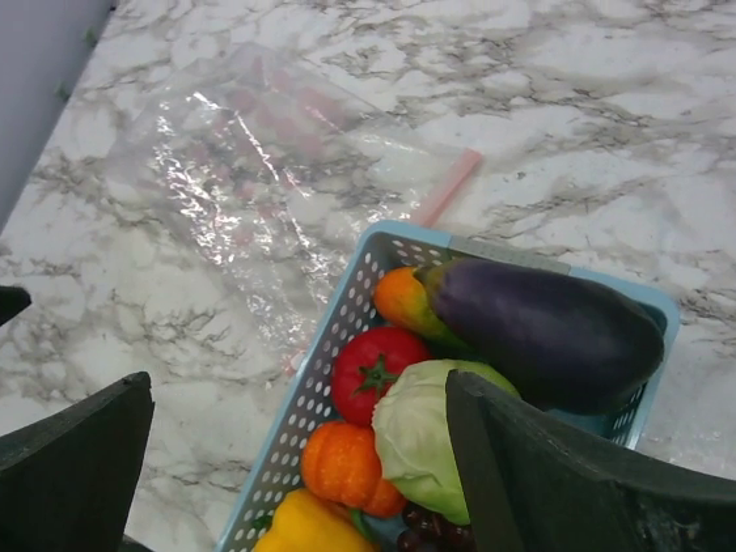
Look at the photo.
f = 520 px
Which side of the eggplant, left or right from the camera's view, is farther from the orange-and-green toy fruit at (400, 297) for a hand to reach in?
Answer:
right
Which way would a fan aimed from the cabbage at the eggplant push the air, right or left as seen by the camera?
Answer:
right
Scanning upward from the bottom edge of the image, which of the cabbage or the orange-and-green toy fruit at (400, 297) do you hit last?
Answer:
the orange-and-green toy fruit
If paint floods the photo upward from the bottom, does the orange-and-green toy fruit at (400, 297) stay clear of it longer than the cabbage?
Answer:
yes
